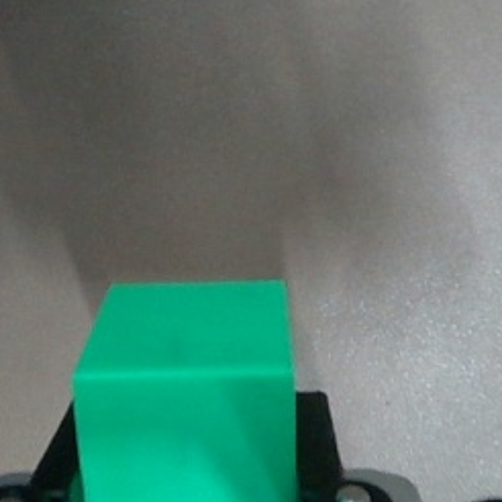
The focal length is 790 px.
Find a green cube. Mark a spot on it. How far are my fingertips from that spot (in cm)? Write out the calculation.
Where the fingertips would meet: at (200, 433), depth ≈ 16.4 cm
Green cube: at (188, 441), depth ≈ 12.4 cm
Ahead = object depth - fingertip depth = 12.4 - 16.4 = -4.0 cm
Right of the fingertips ≈ 0.1 cm
Down from the fingertips ≈ -1.3 cm
Distance = sqrt(ahead^2 + right^2 + down^2) = sqrt((-4.0)^2 + 0.1^2 + (-1.3)^2) = 4.2 cm
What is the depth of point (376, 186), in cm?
18.8
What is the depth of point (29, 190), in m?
0.196
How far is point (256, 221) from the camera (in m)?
0.191
